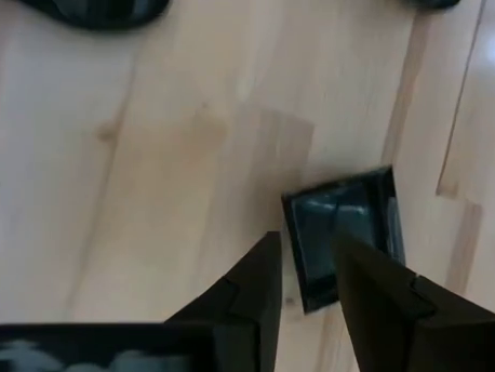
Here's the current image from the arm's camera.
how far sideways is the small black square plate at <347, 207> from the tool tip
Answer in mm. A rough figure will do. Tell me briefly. Roughly 22mm to the right.
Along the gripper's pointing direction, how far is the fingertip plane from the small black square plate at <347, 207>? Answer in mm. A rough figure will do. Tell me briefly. About 71mm, forward only.
